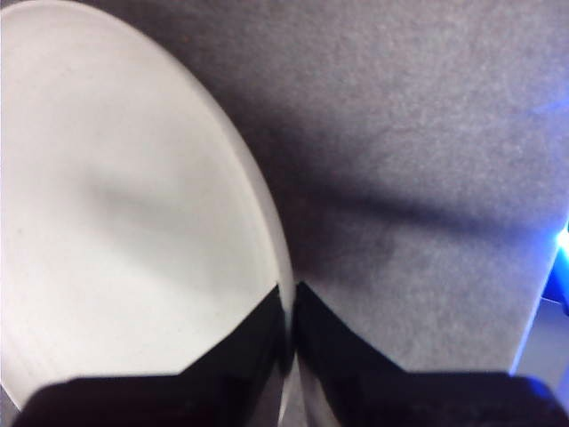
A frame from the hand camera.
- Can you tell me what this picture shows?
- A close view of a pale, round plate-like object with dark gripper fingers at its rim, over a grey-brown surface with a bright blue light at the right edge.
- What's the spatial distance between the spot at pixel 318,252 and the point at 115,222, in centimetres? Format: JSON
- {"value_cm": 8.6}
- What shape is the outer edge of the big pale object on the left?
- Curved and rounded
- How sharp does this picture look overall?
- Rather soft and blurry
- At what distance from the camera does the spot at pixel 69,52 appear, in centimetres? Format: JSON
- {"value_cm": 14.8}
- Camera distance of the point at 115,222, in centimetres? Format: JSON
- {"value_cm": 16.9}
